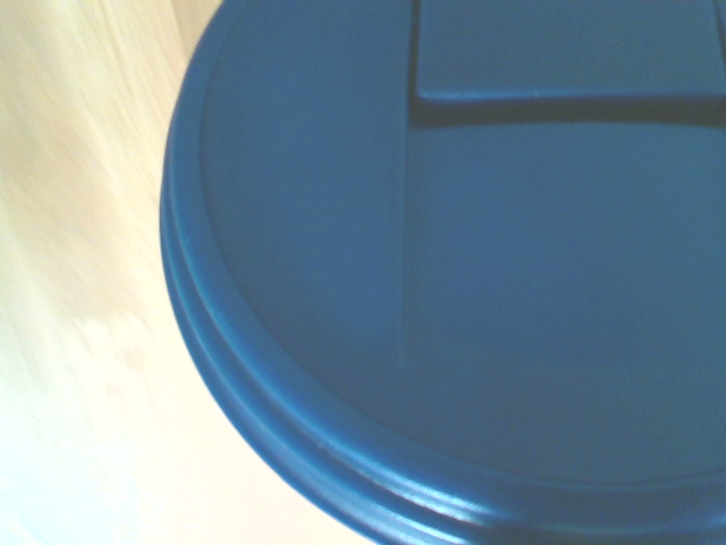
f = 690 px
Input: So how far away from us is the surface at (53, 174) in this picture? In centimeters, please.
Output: 37.3 centimeters
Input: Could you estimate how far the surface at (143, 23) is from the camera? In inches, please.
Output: 13.8 inches
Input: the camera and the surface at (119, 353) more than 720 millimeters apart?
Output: no
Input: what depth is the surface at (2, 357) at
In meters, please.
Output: 0.407 meters
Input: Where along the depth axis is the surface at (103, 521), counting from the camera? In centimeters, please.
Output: 45.6 centimeters
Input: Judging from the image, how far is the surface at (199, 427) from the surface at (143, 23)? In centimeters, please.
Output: 24.3 centimeters
